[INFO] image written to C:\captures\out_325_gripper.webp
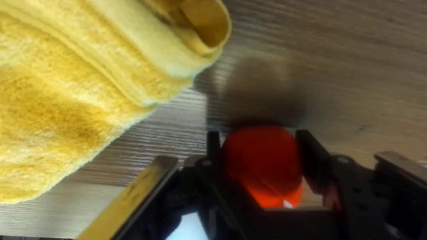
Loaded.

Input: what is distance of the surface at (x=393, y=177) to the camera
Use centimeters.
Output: The picture puts the surface at (x=393, y=177) at a depth of 11.2 centimeters.
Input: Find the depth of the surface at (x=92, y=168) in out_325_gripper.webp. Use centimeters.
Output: The depth at the surface at (x=92, y=168) in out_325_gripper.webp is 19.8 centimeters.
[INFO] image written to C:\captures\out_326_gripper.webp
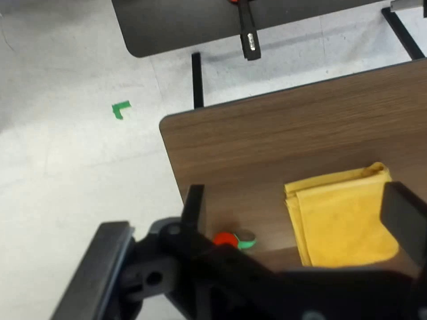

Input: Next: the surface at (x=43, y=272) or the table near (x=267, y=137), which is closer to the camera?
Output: In the comparison between the surface at (x=43, y=272) and the table near (x=267, y=137), the closer to the camera is the table near (x=267, y=137).
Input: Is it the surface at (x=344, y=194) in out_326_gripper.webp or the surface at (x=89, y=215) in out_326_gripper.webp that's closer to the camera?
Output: Checking the surface at (x=344, y=194) in out_326_gripper.webp against the surface at (x=89, y=215) in out_326_gripper.webp, the one with less depth is the surface at (x=344, y=194) in out_326_gripper.webp.
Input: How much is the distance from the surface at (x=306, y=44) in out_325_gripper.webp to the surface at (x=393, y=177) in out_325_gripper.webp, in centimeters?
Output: A straight line from the surface at (x=306, y=44) in out_325_gripper.webp to the surface at (x=393, y=177) in out_325_gripper.webp would be 6.7 centimeters long.
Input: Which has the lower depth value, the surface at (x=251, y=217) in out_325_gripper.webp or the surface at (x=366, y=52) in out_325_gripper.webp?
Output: Of the two, the surface at (x=251, y=217) in out_325_gripper.webp and the surface at (x=366, y=52) in out_325_gripper.webp, the one nearest the camera is the surface at (x=251, y=217) in out_325_gripper.webp.
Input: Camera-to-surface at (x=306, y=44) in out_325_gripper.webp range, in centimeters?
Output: The surface at (x=306, y=44) in out_325_gripper.webp sits 12.1 centimeters from the camera.
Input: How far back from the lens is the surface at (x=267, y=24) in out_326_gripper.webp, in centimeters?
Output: The z-distance from the camera to the surface at (x=267, y=24) in out_326_gripper.webp is 41.1 centimeters.
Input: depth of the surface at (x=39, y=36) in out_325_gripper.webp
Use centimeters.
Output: The surface at (x=39, y=36) in out_325_gripper.webp has a depth from the camera of 10.0 centimeters.
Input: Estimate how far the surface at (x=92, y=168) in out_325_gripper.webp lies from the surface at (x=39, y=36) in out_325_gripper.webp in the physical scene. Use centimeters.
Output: Between the surface at (x=39, y=36) in out_325_gripper.webp and the surface at (x=92, y=168) in out_325_gripper.webp, the distance is 12.1 centimeters.
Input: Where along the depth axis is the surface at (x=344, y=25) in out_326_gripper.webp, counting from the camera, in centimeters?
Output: The depth of the surface at (x=344, y=25) in out_326_gripper.webp is 107.6 centimeters.
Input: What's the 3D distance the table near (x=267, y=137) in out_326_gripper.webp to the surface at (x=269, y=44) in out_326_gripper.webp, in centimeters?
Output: distance from the table near (x=267, y=137) in out_326_gripper.webp to the surface at (x=269, y=44) in out_326_gripper.webp is roughly 70.6 centimeters
